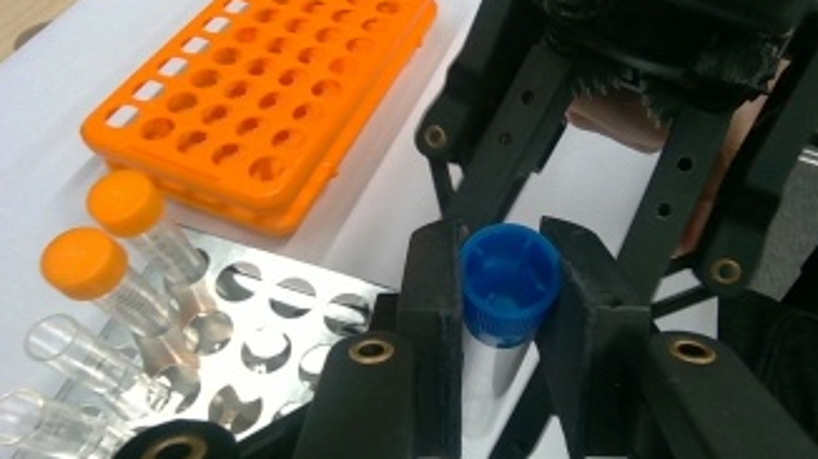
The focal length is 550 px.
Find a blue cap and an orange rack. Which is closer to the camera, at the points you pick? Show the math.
Blue cap: pixel (510, 259), depth ≈ 10.1 cm
Orange rack: pixel (237, 116), depth ≈ 30.4 cm
Comparison: 10.1 < 30.4
Closer to the camera: blue cap
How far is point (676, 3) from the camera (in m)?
0.105
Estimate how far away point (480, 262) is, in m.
0.102
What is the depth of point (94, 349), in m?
0.177
